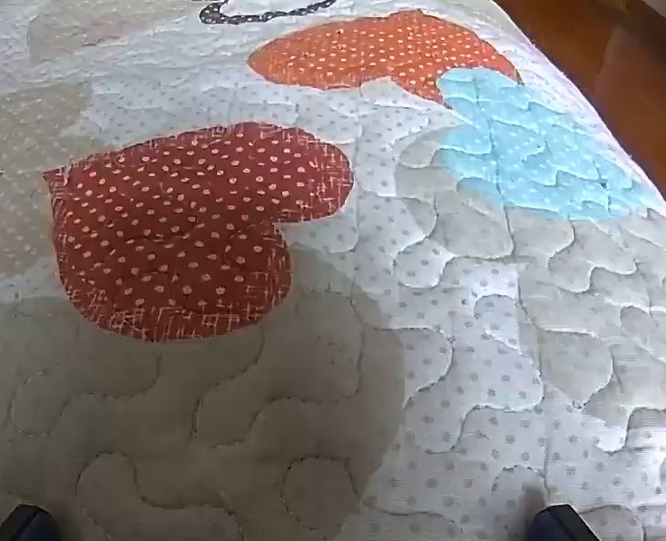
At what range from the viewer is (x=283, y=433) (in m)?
0.112

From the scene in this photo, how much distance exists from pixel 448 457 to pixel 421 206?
78mm

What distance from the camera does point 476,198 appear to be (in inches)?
6.65

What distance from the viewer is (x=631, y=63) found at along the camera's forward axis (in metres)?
1.805

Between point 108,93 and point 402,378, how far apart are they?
0.165 metres

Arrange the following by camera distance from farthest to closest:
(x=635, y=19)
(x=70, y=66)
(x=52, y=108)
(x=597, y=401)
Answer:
(x=635, y=19)
(x=70, y=66)
(x=52, y=108)
(x=597, y=401)

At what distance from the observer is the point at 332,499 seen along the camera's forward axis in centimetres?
10.2

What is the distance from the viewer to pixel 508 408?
0.120 metres

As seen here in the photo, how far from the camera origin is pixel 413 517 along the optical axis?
10.1 centimetres

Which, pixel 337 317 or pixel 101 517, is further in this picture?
pixel 337 317

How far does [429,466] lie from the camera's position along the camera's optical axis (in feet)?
0.358

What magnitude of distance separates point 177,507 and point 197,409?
2.2 centimetres

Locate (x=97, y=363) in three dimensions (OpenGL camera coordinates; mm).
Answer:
(-54, -20, -120)

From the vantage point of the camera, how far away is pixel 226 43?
24.0 cm

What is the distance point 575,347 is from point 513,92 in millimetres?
127

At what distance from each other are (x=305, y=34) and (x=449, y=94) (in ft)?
0.250

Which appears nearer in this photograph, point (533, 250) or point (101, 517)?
point (101, 517)

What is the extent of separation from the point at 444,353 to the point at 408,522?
43 mm

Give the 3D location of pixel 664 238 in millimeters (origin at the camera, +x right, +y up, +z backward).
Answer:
(122, 16, -181)

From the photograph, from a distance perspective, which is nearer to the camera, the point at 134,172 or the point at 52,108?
the point at 134,172

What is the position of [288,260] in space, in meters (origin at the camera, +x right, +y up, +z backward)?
(-0.012, 0.003, -0.145)

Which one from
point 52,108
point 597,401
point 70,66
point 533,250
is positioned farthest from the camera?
point 70,66

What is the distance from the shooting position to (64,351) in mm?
121
